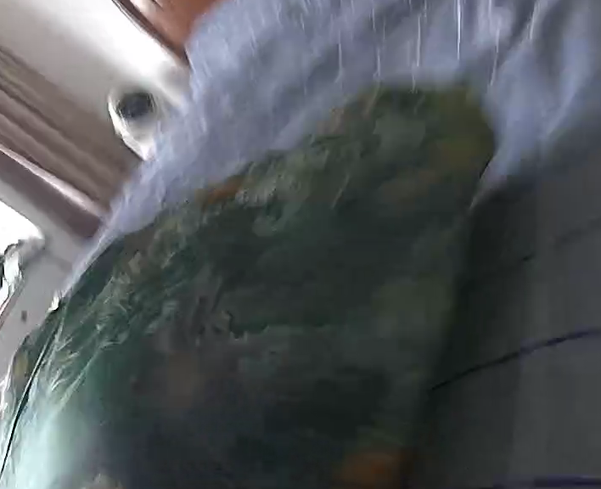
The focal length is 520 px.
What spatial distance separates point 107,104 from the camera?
2.26 m

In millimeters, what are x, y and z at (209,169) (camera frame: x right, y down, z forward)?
(-130, -111, 737)

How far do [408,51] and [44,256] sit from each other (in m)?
2.06

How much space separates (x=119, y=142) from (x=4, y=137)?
0.56 m

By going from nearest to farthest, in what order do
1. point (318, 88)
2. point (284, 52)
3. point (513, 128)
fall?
1. point (513, 128)
2. point (318, 88)
3. point (284, 52)

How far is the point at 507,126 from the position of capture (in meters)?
0.30

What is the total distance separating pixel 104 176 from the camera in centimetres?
226.5

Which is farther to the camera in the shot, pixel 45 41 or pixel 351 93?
pixel 45 41

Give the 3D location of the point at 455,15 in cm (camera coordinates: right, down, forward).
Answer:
(15.3, -24.8, 49.3)

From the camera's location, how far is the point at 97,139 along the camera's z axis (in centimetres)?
228.4

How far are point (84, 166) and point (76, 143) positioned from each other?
12.4 centimetres

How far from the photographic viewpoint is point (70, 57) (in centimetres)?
208.1

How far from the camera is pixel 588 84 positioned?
261 mm

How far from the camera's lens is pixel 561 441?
0.13m

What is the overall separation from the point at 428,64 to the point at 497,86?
0.13m

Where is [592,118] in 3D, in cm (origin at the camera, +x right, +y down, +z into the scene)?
(15.0, -7.5, 24.1)

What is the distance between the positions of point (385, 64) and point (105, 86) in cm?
198.3

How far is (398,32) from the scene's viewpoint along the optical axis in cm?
57.9

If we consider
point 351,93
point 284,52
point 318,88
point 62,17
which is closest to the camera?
point 351,93

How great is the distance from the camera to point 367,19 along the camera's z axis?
71.7cm

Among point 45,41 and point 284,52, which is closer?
point 284,52

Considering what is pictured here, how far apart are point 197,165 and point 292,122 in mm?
248
